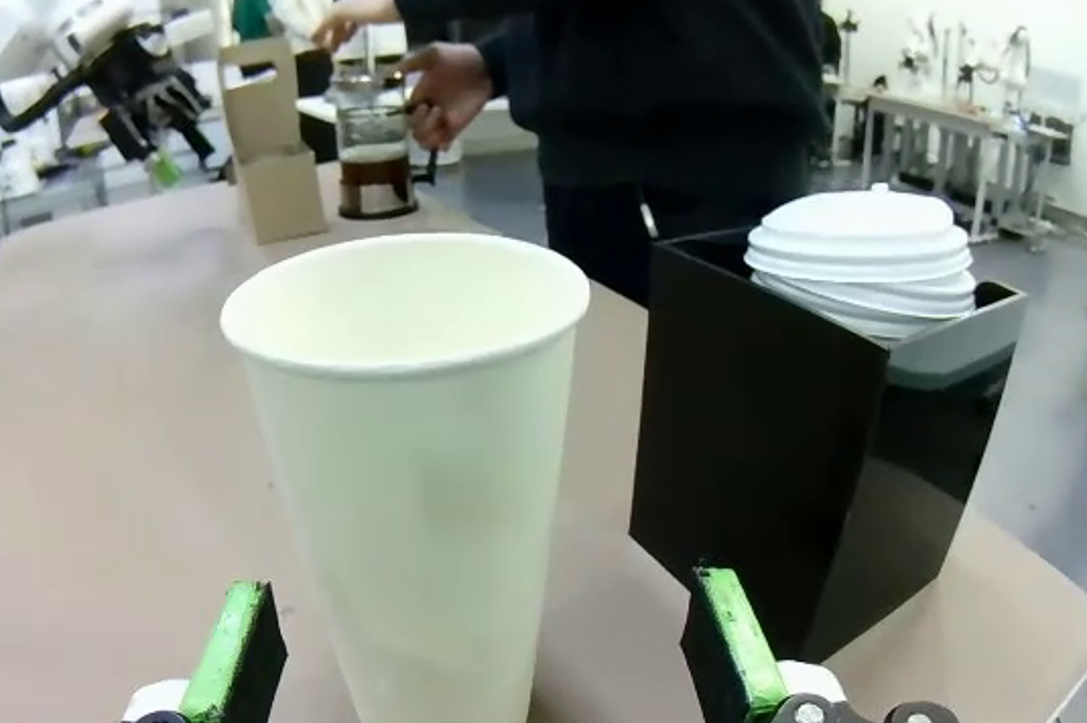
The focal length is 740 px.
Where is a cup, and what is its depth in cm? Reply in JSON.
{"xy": [407, 494], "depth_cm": 15.9}
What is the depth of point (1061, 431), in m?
1.90
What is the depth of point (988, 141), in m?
3.72
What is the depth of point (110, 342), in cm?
57.9
